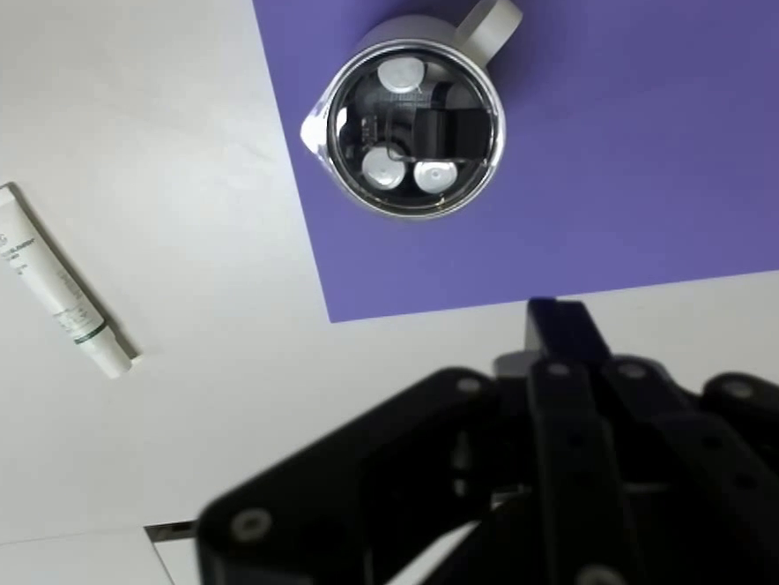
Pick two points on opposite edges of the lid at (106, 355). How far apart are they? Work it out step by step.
Physical size ≈ 3.2 cm
Opposite edges: (94, 336), (120, 375)
Apparent size = √((120 − 94)² + (375 − 336)²) = 47 px
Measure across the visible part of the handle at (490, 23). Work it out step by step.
Physical size ≈ 3.1 cm
Opposite edges: (466, 53), (510, 0)
Apparent size = √((510 − 466)² + (53 − 0)²) = 69 px
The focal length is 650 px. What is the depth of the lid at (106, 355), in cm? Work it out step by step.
Distance = focal length × physical size / apparent size = 650 × 3.2 / 47 = 44.3 cm
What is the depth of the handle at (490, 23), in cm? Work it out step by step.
Distance = focal length × physical size / apparent size = 650 × 3.1 / 69 = 29.2 cm
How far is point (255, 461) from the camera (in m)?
0.517
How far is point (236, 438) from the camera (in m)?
0.505
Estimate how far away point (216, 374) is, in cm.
47.7
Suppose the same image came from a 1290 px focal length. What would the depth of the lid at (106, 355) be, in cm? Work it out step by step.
Distance = focal length × physical size / apparent size = 1290 × 3.2 / 47 = 87.8 cm
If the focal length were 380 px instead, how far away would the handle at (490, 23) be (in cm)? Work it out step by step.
Distance = focal length × physical size / apparent size = 380 × 3.1 / 69 = 17.1 cm
